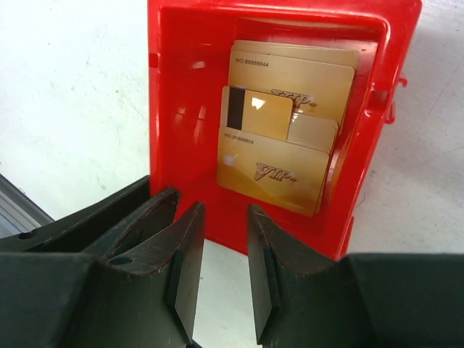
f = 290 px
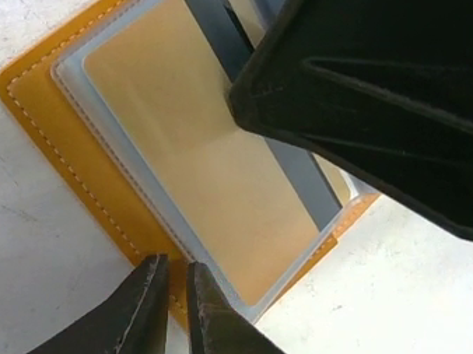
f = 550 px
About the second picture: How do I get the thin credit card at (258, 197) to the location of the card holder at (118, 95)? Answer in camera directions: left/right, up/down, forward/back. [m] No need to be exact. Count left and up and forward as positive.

0.04, 0.02, -0.02

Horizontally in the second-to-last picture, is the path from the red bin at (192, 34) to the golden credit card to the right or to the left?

right

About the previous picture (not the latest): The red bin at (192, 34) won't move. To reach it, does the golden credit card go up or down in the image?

up

